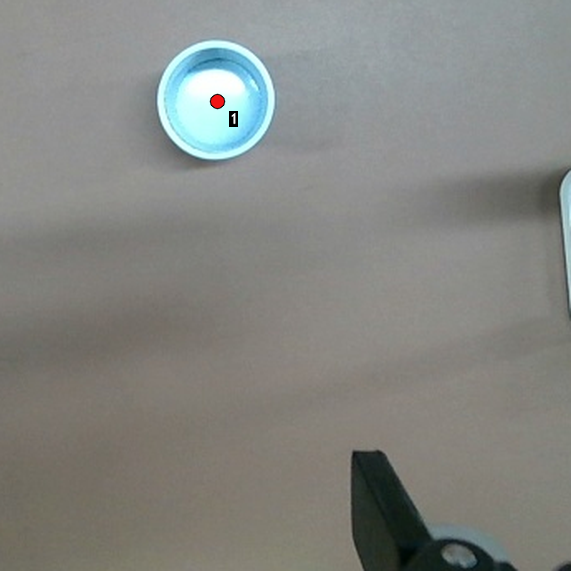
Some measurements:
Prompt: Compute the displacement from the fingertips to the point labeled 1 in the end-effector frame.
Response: right: 25 millimetres, up: 126 millimetres, forward: 423 millimetres

